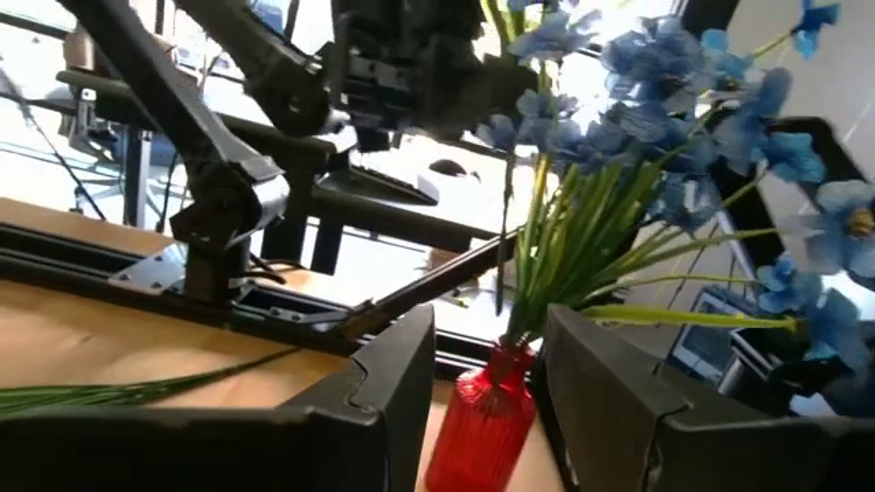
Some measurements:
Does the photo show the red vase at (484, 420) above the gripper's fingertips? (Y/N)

N

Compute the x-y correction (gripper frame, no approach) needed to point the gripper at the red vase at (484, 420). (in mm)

17 millimeters right and 140 millimeters down

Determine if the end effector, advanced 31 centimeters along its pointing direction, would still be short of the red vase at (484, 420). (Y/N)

N

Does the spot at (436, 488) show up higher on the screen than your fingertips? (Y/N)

N

